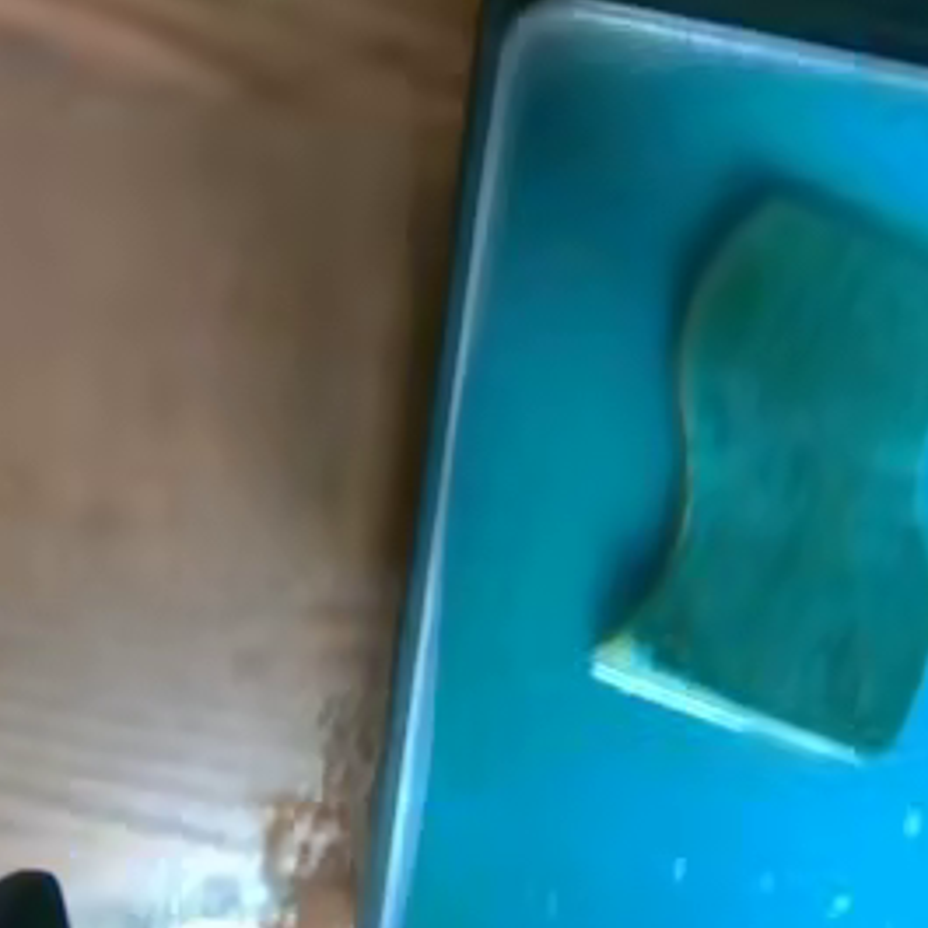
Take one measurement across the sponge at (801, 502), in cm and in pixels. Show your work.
Actual size: about 12.0 cm
Edges: (748, 718), (872, 215)
Size in the image = sqrt((872 - 748)^2 + (718 - 215)^2) = 518 px
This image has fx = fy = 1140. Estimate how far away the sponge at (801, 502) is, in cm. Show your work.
Depth = focal length * actual size / size in the image = 1140 * 12.0 / 518 = 26.4 cm
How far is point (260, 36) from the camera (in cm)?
27.3
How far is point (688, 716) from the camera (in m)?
0.280
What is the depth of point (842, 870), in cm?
28.4
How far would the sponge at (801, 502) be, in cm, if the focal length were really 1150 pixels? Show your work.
Depth = focal length * actual size / size in the image = 1150 * 12.0 / 518 = 26.6 cm
